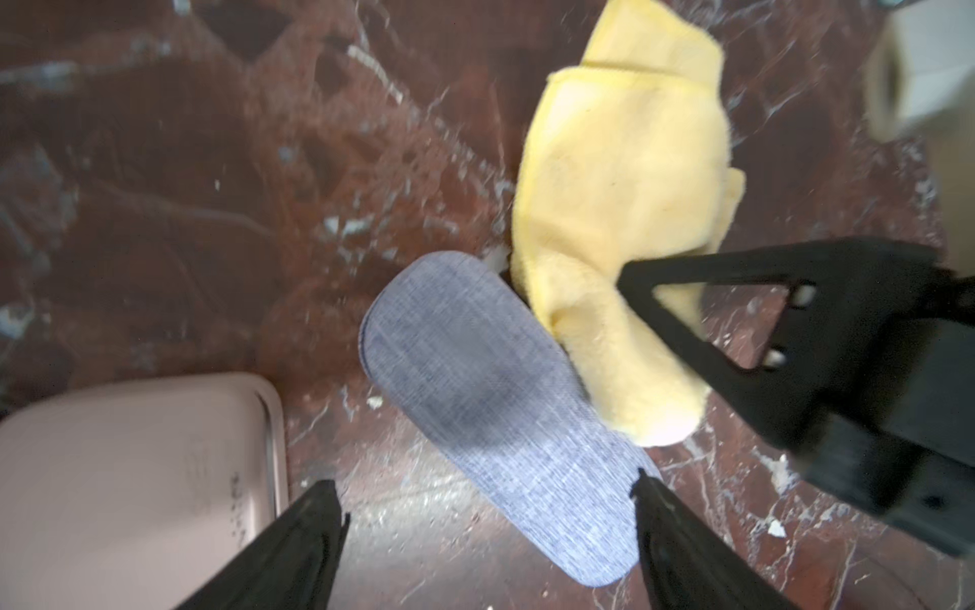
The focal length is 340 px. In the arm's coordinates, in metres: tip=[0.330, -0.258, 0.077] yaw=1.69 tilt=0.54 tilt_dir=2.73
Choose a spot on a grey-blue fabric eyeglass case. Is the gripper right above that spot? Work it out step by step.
Grey-blue fabric eyeglass case: at (485, 395)
Where the gripper would land: (456, 440)
Gap right in the picture ≈ 0.011 m
Gap up in the picture ≈ 0.017 m
Picture right, in the arm's axes = (cos(yaw), sin(yaw)) = (cos(1.69), sin(1.69)) = (-0.119, 0.993)
Picture up, in the arm's axes = (-sin(yaw), cos(yaw)) = (-0.993, -0.119)
Move = gap right × picture right + gap up × picture up = 0.011 × (-0.119, 0.993) + 0.017 × (-0.993, -0.119) = (-0.018, 0.009) m
Goal = tip + move = (0.330, -0.258) + (-0.018, 0.009) = (0.312, -0.249) m
Distance to move = √((-0.018)² + 0.009²) = 0.02012 m
Lined up (within 0.02 m)? 0.02012 ≥ 0.02, so no
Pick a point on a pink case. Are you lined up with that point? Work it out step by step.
Pink case: at (132, 476)
Where the gripper would land: (456, 440)
Gap right in the picture ≈ -0.102 m
Gap up in the picture ≈ 0.001 m
Picture right, in the arm's axes = (cos(yaw), sin(yaw)) = (cos(1.69), sin(1.69)) = (-0.119, 0.993)
Picture up, in the arm's axes = (-sin(yaw), cos(yaw)) = (-0.993, -0.119)
Move = gap right × picture right + gap up × picture up = -0.102 × (-0.119, 0.993) + 0.001 × (-0.993, -0.119) = (0.011, -0.101) m
Goal = tip + move = (0.330, -0.258) + (0.011, -0.101) = (0.341, -0.359) m
Distance to move = √(0.011² + (-0.101)²) = 0.102 m
Lined up (within 0.02 m)? 0.102 ≥ 0.02, so no
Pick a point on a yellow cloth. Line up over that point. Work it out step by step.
Yellow cloth: at (622, 184)
Where the gripper would land: (456, 440)
Gap right in the picture ≈ 0.072 m
Gap up in the picture ≈ 0.097 m
Picture right, in the arm's axes = (cos(yaw), sin(yaw)) = (cos(1.69), sin(1.69)) = (-0.119, 0.993)
Picture up, in the arm's axes = (-sin(yaw), cos(yaw)) = (-0.993, -0.119)
Move = gap right × picture right + gap up × picture up = 0.072 × (-0.119, 0.993) + 0.097 × (-0.993, -0.119) = (-0.105, 0.060) m
Goal = tip + move = (0.330, -0.258) + (-0.105, 0.060) = (0.225, -0.198) m
Distance to move = √((-0.105)² + 0.060²) = 0.121 m
Lined up before the move (within 0.02 m)? 0.121 ≥ 0.02, so no
